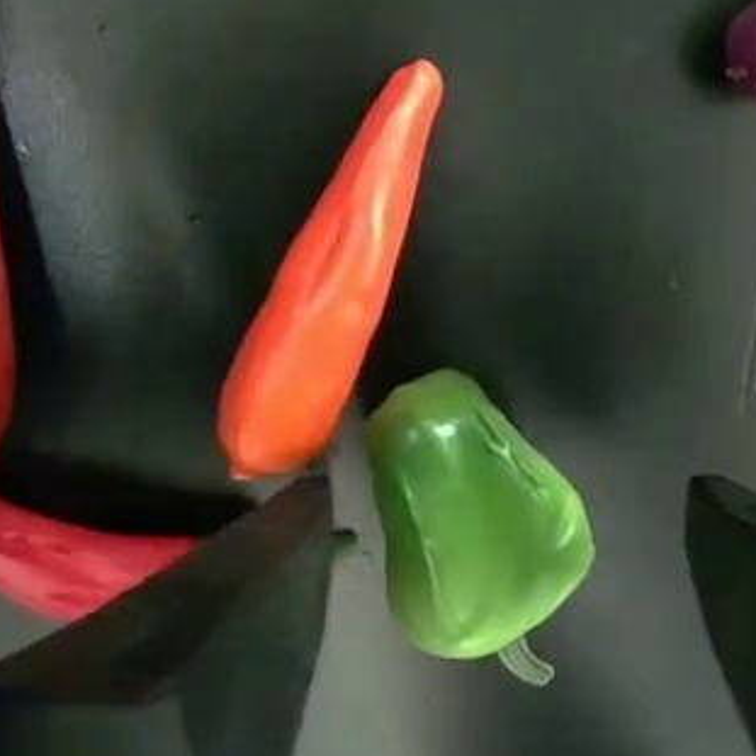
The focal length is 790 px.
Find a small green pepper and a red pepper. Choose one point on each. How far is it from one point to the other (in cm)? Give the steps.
Small green pepper: pixel (489, 560), depth ≈ 9.6 cm
Red pepper: pixel (290, 385), depth ≈ 9.6 cm
Gap in the image plane ≈ 3.2 cm
Depth gap = 9.6 − 9.6 = 0.0 cm
Distance = √(gap in the image plane² + depth gap²) = √(3.2² + 0.0²) = 3.2 cm
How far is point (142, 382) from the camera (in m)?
0.108
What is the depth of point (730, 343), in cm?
12.0
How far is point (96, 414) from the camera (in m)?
0.108
